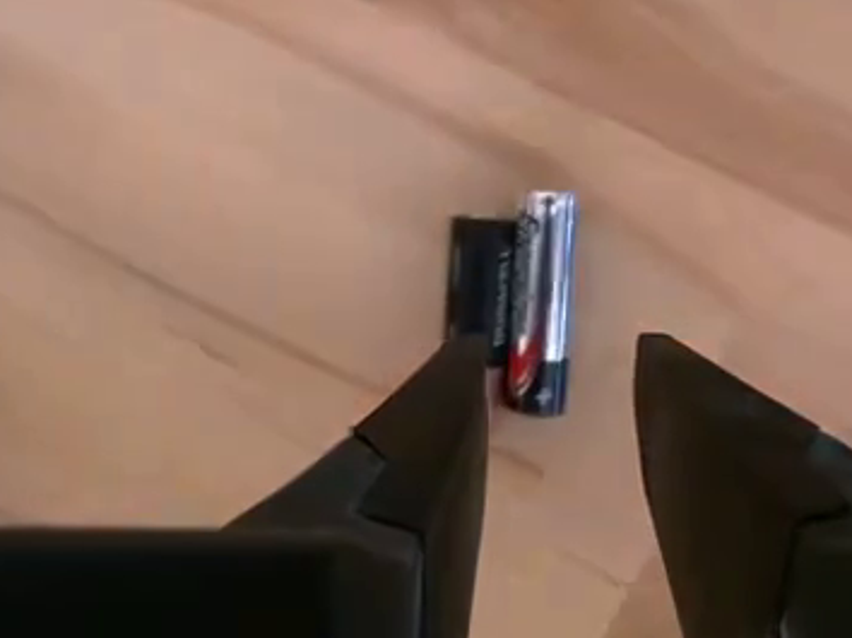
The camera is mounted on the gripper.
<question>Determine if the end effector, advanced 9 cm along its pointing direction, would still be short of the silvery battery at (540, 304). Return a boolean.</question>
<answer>False</answer>
